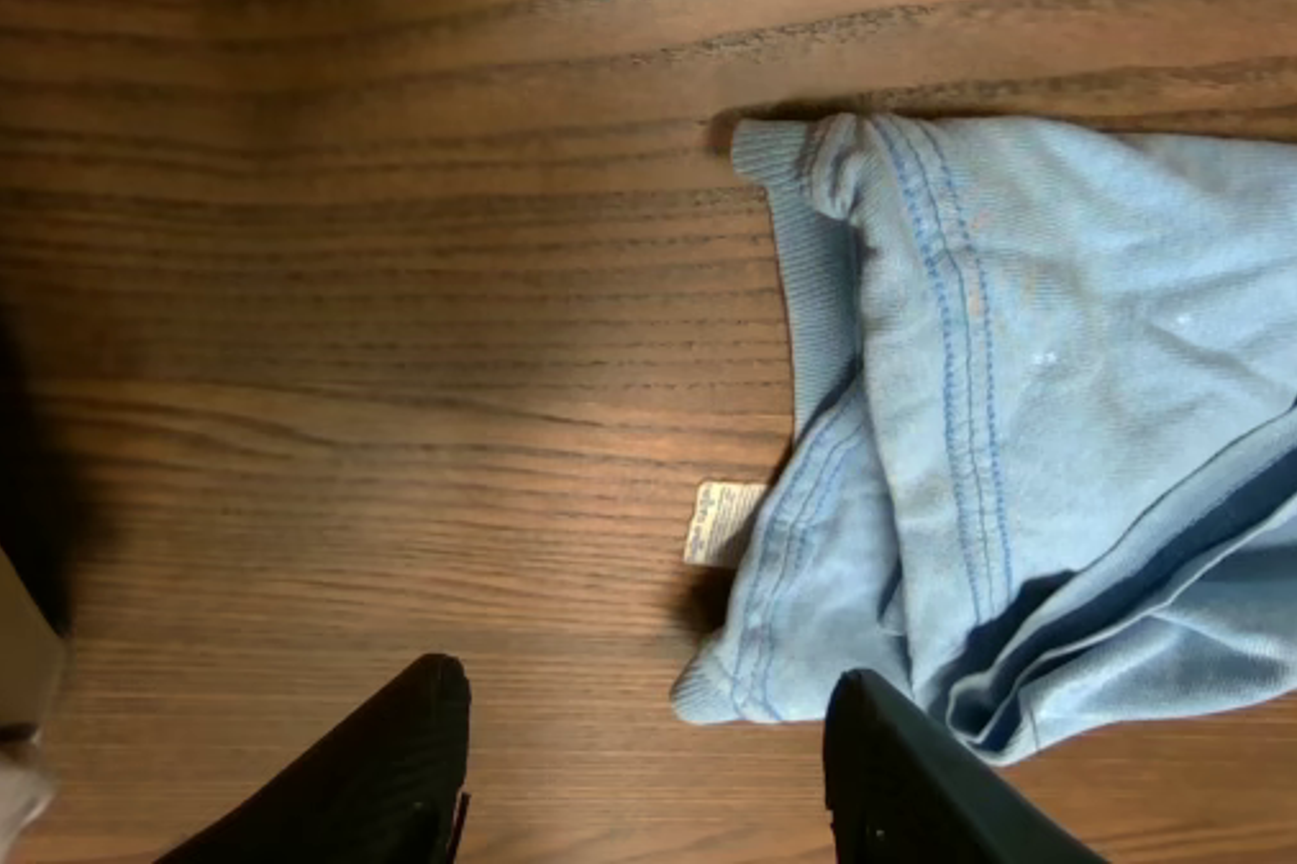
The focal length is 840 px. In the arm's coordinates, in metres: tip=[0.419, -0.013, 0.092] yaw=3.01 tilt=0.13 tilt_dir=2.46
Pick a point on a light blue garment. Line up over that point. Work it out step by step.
Light blue garment: pixel (1116, 514)
Spot straight below the gripper: (601, 332)
Offset right in the image ≈ 0.131 m
Offset up in the image ≈ -0.052 m
Image right, in the arm's axes = (cos(yaw), sin(yaw)) = (cos(3.01), sin(3.01)) = (-0.991, 0.131)
Image up, in the arm's axes = (-sin(yaw), cos(yaw)) = (-0.131, -0.991)
Move = offset right × image right + offset up × image up = 0.131 × (-0.991, 0.131) + (-0.052) × (-0.131, -0.991) = (-0.123, 0.069) m
Target = tip + move = (0.419, -0.013) + (-0.123, 0.069) = (0.296, 0.056) m
Length of the move = √((-0.123)² + 0.069²) = 0.141 m
Lined up before moving (within 0.02 m)? 0.141 ≥ 0.02, so no
